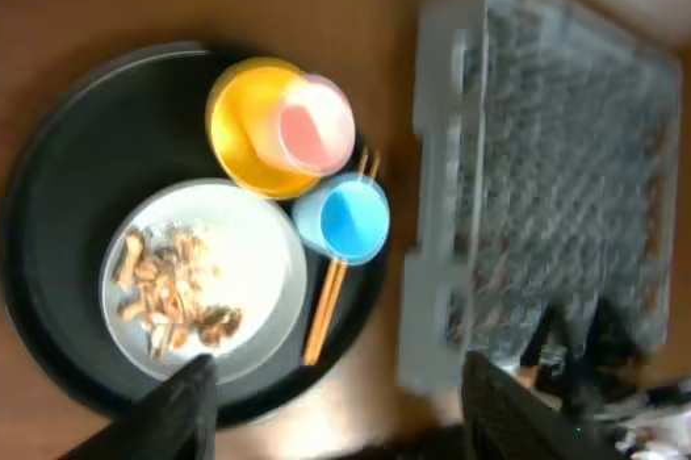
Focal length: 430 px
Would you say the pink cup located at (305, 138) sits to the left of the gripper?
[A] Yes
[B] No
A
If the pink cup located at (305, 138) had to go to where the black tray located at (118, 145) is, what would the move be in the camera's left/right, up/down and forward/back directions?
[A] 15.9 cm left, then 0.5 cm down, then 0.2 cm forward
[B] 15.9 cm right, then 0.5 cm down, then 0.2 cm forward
A
